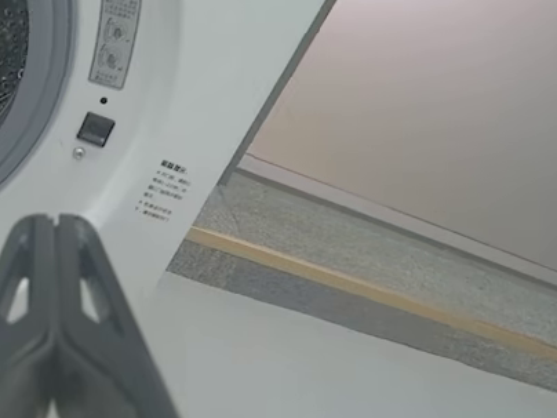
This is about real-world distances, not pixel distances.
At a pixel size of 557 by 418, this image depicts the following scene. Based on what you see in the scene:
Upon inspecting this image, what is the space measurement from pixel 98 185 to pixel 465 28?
4.163ft

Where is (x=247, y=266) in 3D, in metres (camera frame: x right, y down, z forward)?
(-0.061, 0.114, 1.355)

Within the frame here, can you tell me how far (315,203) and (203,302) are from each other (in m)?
0.482

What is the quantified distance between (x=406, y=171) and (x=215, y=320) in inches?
27.30

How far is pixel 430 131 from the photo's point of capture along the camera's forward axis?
5.574ft

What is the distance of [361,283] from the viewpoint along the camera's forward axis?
4.767 feet

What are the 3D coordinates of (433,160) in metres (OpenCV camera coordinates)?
(0.349, -0.116, 1.743)

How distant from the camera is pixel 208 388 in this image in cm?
108.9

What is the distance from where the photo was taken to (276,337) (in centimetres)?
132.7

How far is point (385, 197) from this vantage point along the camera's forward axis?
1752 mm

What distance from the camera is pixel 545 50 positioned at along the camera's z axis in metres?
1.641

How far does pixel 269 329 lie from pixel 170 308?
22.2 centimetres

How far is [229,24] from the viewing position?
1.396ft

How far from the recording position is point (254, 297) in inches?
55.38

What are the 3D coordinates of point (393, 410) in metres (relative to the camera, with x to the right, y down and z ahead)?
(0.193, 0.357, 1.329)

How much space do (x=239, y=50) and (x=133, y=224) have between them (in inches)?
5.70

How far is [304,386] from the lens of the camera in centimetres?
123.6
